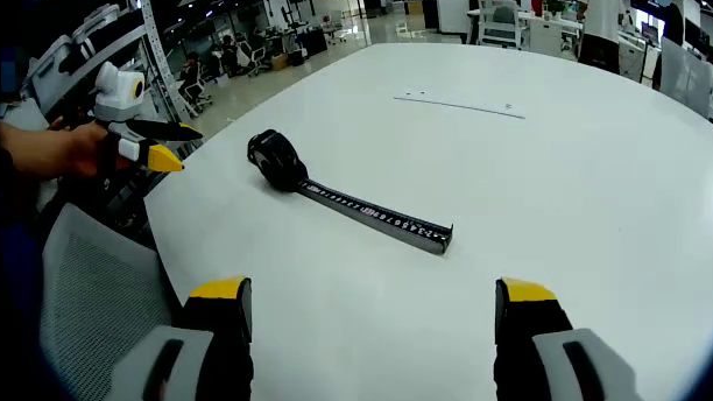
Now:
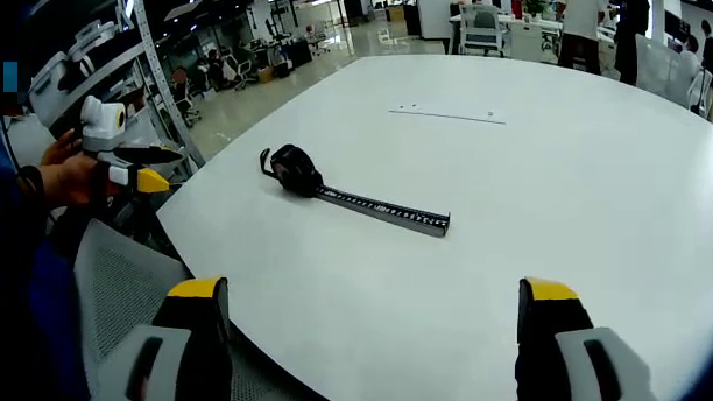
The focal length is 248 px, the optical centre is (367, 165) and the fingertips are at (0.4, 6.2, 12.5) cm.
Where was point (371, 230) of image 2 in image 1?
[355, 237]
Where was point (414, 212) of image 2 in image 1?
[408, 220]
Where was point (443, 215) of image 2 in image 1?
[444, 226]
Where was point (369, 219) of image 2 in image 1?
[356, 224]
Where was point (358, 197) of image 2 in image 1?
[343, 195]
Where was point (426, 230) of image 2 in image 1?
[423, 244]
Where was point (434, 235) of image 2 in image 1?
[432, 252]
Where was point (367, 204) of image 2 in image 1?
[353, 205]
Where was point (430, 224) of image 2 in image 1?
[427, 237]
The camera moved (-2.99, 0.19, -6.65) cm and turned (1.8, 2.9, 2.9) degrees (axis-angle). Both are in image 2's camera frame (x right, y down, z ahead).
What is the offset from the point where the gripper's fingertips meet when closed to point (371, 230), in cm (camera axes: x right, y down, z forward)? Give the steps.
In image 1: (355, 237)
Lens distortion: small
Without the rotation = (355, 237) rotated by (-1.8, -2.9, -2.9) degrees = (346, 247)
Disparity in x = 346 - 371 = -25 px
Pixels from centre = 346 - 367 = -21 px
Depth = (focal length × move right - pixels from centre × move ahead) / disparity = (248 × (-2.99) - (-21) × (-6.65)) / (-25) = (-741.52 - 139.65) / (-25) = -881.17 / (-25) = 35.2 cm
Right of the camera ≈ 0.5 cm
Down from the camera ≈ 9.4 cm
Offset = (right, down, depth) - fingertips = (0.5, 9.4, 35.2) - (0.4, 6.2, 12.5) = (0.1, 3.2, 22.7) cm
Between the fingers? no
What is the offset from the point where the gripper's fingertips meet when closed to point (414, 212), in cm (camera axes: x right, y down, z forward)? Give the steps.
In image 1: (408, 220)
Lens distortion: small
Without the rotation = (408, 220) rotated by (-1.8, -2.9, -2.9) degrees = (398, 226)
Disparity in x = 398 - 414 = -16 px
Pixels from centre = 398 - 367 = 31 px
Depth = (focal length × move right - pixels from centre × move ahead) / disparity = (248 × (-2.99) - 31 × (-6.65)) / (-16) = (-741.52 - (-206.15)) / (-16) = -535.37 / (-16) = 33.5 cm
Right of the camera ≈ 6.4 cm
Down from the camera ≈ 6.5 cm
Offset = (right, down, depth) - fingertips = (6.4, 6.5, 33.5) - (0.4, 6.2, 12.5) = (6.0, 0.3, 21.0) cm
Between the fingers? no
